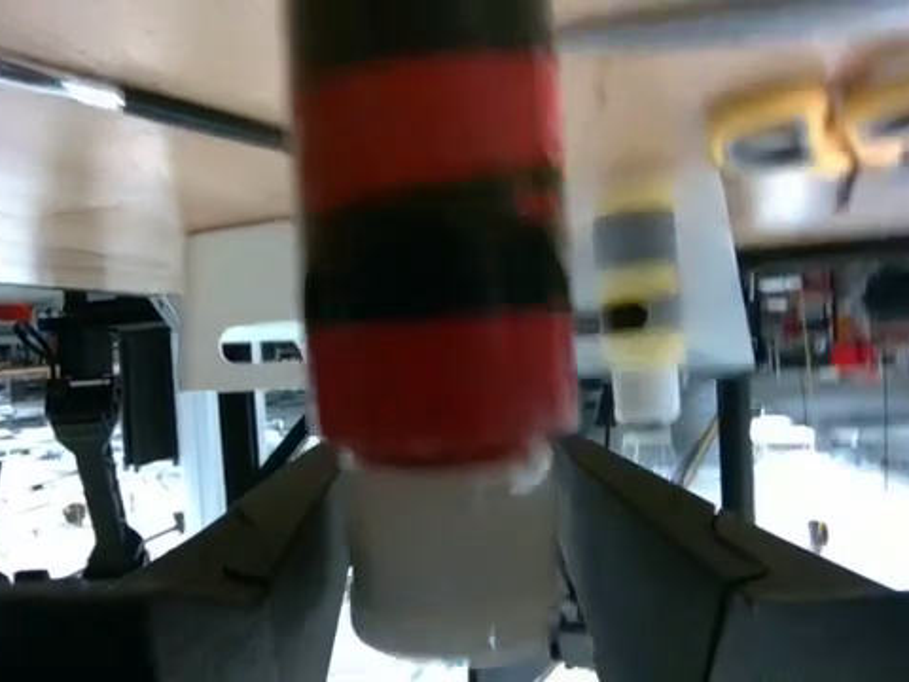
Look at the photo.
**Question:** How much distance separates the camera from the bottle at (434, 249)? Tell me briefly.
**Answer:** 8.0 cm.

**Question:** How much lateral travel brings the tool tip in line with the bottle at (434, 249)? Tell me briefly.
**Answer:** Looks like 0.6 cm left.

